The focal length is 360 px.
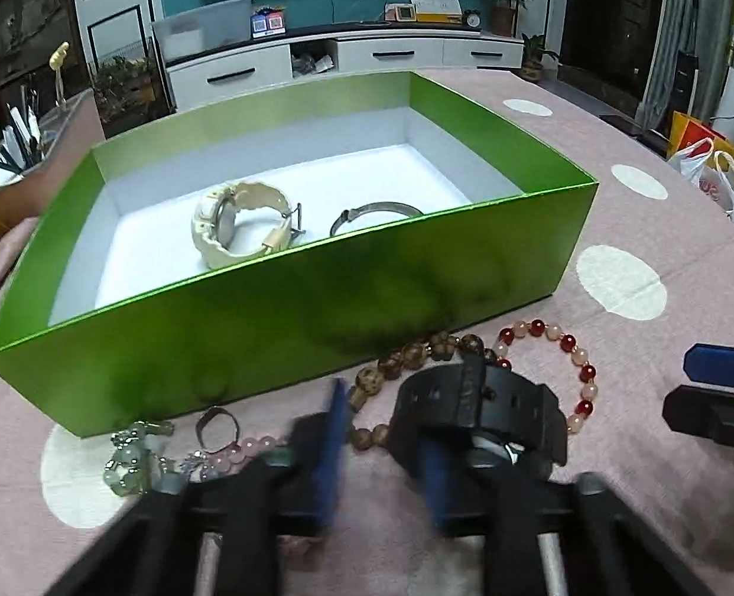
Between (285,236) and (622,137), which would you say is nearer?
(285,236)

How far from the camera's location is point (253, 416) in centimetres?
14.9

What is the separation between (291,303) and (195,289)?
33 millimetres

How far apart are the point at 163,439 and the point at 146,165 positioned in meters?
0.216

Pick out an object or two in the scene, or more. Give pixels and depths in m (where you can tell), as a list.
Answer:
- green box (284,300): 0.119 m
- metal bangle (373,214)
- cream watch (243,223): 0.239 m
- black watch (479,412): 0.080 m
- ring (216,427)
- brown bead bracelet (379,377)

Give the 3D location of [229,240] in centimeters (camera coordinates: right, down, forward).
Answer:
(-8.9, -3.7, 22.1)

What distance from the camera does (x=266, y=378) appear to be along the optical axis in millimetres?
148

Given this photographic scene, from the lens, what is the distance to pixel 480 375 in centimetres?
8.6

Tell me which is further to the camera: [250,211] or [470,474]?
[250,211]

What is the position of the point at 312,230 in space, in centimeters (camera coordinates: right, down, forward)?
(-3.5, -4.4, 22.9)

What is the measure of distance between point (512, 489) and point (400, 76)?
0.300 metres

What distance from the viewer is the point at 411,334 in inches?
6.40

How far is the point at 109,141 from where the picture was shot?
8.32 inches

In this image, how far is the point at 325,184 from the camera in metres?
0.267

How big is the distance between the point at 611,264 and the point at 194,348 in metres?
0.246

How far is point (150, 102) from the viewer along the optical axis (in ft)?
4.693

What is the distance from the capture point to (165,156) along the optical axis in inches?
9.51

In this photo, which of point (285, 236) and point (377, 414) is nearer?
point (377, 414)
